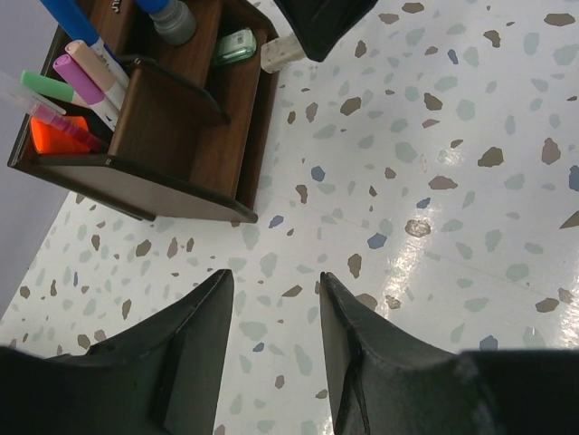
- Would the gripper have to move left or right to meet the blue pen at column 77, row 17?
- Should be left.
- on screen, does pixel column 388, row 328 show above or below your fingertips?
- In the photo, pixel column 388, row 328 is below the fingertips.
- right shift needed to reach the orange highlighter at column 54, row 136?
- No.
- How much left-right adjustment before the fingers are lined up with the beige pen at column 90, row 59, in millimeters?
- From here, 119mm left.
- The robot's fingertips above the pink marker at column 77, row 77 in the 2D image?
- No.
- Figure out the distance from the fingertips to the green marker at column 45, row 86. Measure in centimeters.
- The gap is 22.4cm.
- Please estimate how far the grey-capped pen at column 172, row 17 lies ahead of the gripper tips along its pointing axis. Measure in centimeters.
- The grey-capped pen at column 172, row 17 is 22.5cm ahead.
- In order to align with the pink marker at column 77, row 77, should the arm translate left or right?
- I'm going with left.
